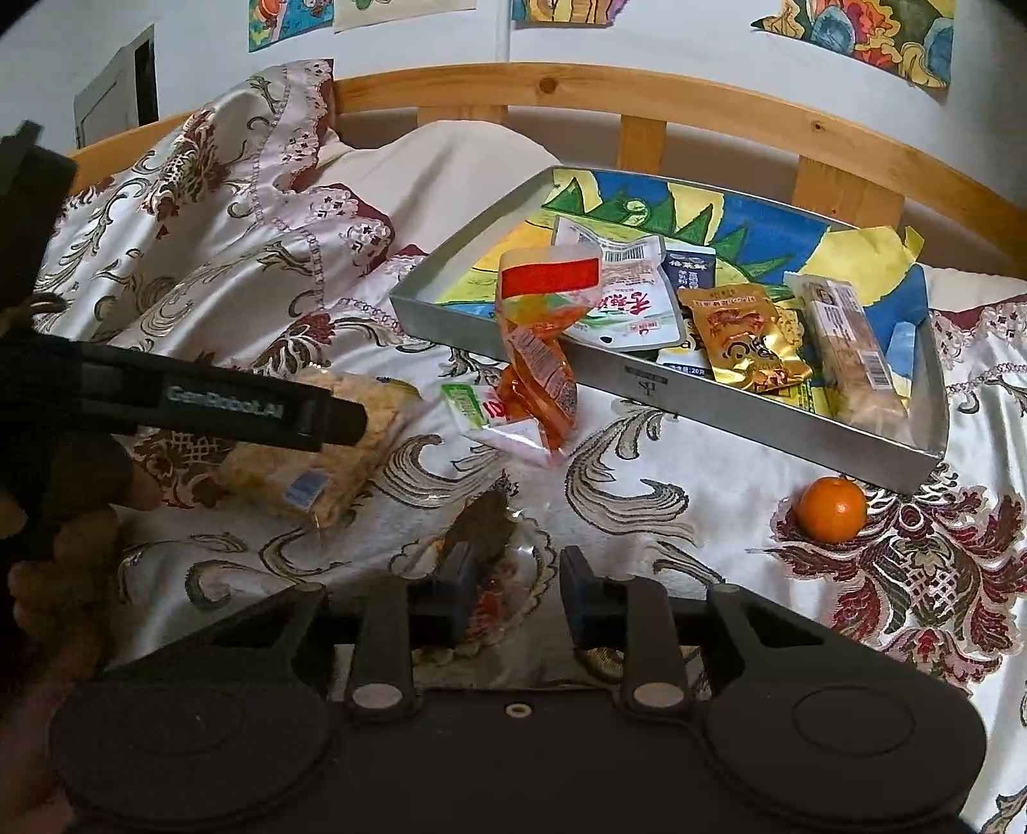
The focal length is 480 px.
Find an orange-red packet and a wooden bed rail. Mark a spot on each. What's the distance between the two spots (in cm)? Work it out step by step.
Orange-red packet: at (539, 358), depth ≈ 22.1 cm
Wooden bed rail: at (708, 106), depth ≈ 35.9 cm
Offset in the image plane ≈ 34.2 cm
Depth offset = 35.9 - 22.1 = 13.8 cm
Total distance = sqrt(offset in the image plane^2 + depth offset^2) = sqrt(34.2^2 + 13.8^2) = 36.9 cm
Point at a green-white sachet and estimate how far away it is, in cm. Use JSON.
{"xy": [475, 410], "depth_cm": 26.0}
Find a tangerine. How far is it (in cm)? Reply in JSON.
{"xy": [831, 506], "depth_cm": 17.7}
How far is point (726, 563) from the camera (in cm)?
17.0
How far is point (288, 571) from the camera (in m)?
0.179
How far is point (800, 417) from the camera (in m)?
0.207
